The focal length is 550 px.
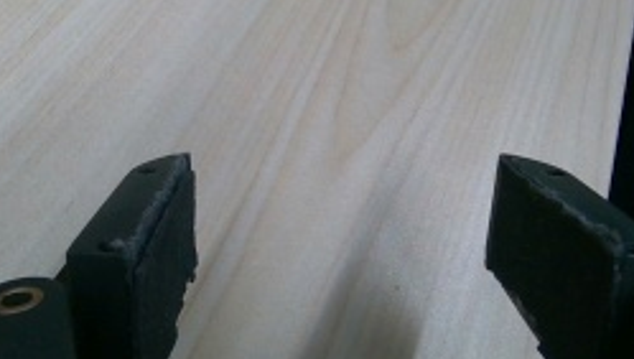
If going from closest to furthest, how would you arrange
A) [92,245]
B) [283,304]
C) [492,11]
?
[92,245]
[283,304]
[492,11]

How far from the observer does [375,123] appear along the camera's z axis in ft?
0.47

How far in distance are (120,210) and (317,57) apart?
8.7 cm

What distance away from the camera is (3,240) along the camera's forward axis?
11.1 cm

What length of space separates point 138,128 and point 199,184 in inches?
0.80

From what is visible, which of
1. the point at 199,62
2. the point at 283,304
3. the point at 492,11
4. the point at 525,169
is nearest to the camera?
the point at 525,169

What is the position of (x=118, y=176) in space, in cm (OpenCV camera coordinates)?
(-4.5, -0.1, 12.2)

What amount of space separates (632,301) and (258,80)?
9.8 cm

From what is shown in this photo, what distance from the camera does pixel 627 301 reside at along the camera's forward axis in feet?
0.23

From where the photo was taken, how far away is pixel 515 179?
0.09 meters

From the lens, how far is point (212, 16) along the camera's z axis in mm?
146

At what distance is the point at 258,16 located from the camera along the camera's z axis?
15.0 centimetres

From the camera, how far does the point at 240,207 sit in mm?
126

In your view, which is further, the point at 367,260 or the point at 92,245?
the point at 367,260

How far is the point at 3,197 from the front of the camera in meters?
0.12

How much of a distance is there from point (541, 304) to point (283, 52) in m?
0.09

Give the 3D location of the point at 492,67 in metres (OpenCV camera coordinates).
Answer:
(0.051, -0.032, 0.160)

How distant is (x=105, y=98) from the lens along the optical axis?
13.0 centimetres

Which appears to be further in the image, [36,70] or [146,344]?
[36,70]

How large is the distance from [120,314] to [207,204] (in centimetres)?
5.9

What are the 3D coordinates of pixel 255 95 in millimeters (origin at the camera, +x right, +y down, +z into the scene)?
(-16, -21, 139)

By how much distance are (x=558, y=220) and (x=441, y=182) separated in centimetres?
6.0
